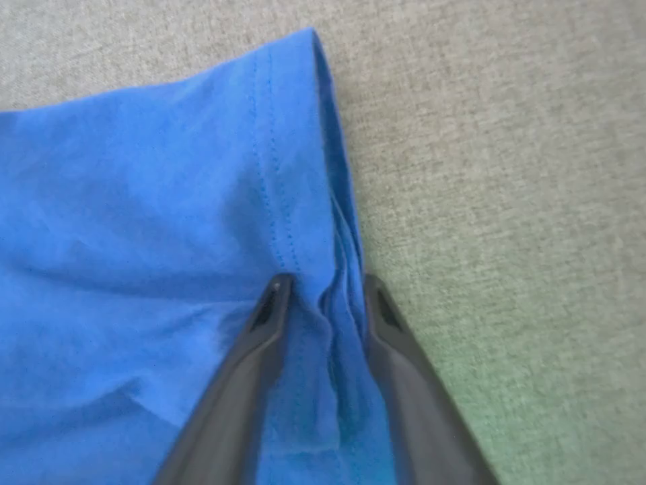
Query: What's the depth of the garment located at column 100, row 236 in this frame?
Result: It's 11.0 centimeters away.
Query: I'd like to know the distance between the surface at column 559, row 180 and the surface at column 27, row 234.
Result: My estimate is 17.3 centimeters.
Query: How much distance separates the camera from the surface at column 452, row 295?
Result: I'd say 9.4 centimeters.
